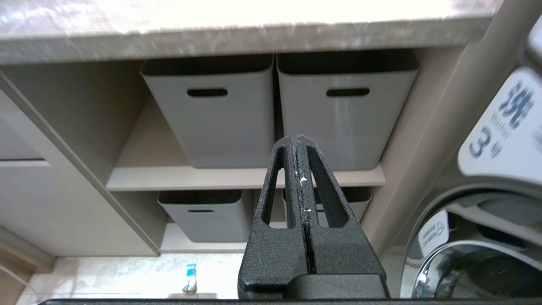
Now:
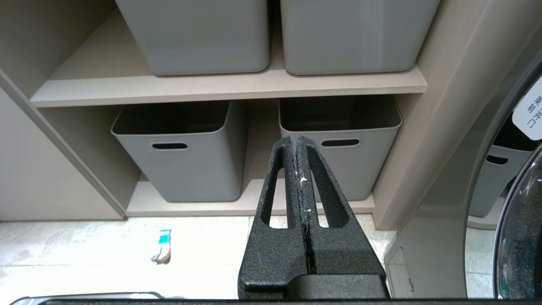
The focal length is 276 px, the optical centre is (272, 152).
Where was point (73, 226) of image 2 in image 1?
[117, 261]
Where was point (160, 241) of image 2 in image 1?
[187, 274]
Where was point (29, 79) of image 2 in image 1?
[105, 171]
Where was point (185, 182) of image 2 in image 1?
[208, 230]
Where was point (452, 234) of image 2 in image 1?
[397, 288]
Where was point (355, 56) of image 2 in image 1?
[335, 162]
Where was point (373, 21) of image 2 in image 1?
[346, 146]
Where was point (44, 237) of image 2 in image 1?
[95, 269]
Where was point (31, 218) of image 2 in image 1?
[84, 254]
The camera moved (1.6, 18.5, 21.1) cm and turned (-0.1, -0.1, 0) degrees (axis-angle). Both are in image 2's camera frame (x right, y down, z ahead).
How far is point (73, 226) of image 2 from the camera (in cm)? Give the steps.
In image 1: (117, 261)
Lens distortion: small
Corrected for the turn = (117, 261) rotated by (0.1, 0.1, 0) degrees = (118, 260)
Parallax in x = 118 - 73 = 45 px
Pixels from centre = 118 - 272 = -154 px
Depth = (focal length * move right - pixels from centre * move ahead) / parallax = (276 * 1.6 - (-154) * 21.1) / 45 = (441.6 - (-3249.4)) / 45 = 3691 / 45 = 82.0 cm
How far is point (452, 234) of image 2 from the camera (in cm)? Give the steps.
In image 1: (397, 288)
Lens distortion: small
Corrected for the turn = (397, 288) rotated by (0.1, 0.1, 0) degrees = (397, 288)
Parallax in x = 397 - 452 = -55 px
Pixels from centre = 397 - 272 = 125 px
Depth = (focal length * move right - pixels from centre * move ahead) / parallax = (276 * 1.6 - 125 * 21.1) / (-55) = (441.6 - 2637.5) / (-55) = -2195.9 / (-55) = 39.9 cm
